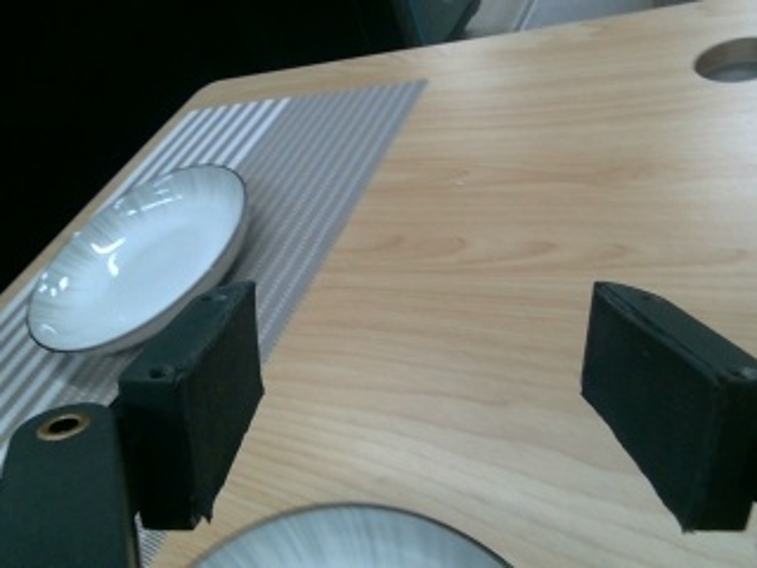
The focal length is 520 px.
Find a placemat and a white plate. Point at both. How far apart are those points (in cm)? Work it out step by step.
Placemat: pixel (301, 145), depth ≈ 44.2 cm
White plate: pixel (150, 254), depth ≈ 41.4 cm
Difference in the image plane ≈ 15.1 cm
Depth difference = 44.2 - 41.4 = 2.8 cm
Total distance = √(difference in the image plane² + depth difference²) = √(15.1² + 2.8²) = 15.4 cm
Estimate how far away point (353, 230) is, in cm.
34.2
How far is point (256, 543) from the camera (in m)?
0.177
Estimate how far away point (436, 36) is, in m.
1.622
